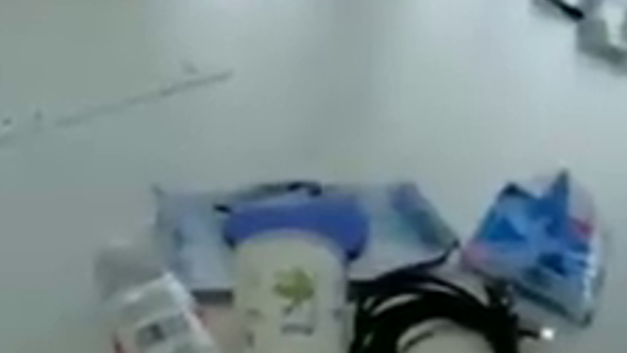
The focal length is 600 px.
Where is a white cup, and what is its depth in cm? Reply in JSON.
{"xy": [286, 273], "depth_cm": 32.5}
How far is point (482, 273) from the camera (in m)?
0.42
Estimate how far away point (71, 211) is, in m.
0.45
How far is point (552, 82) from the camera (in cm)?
77.8
